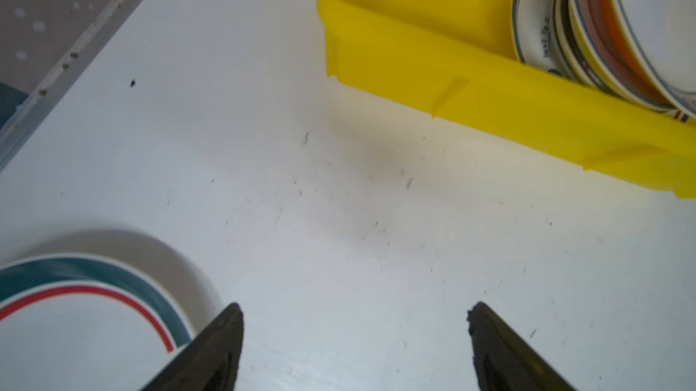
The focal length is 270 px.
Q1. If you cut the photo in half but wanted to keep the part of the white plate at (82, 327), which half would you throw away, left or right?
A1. Right

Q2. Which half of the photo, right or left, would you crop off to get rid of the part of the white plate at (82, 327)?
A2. Left

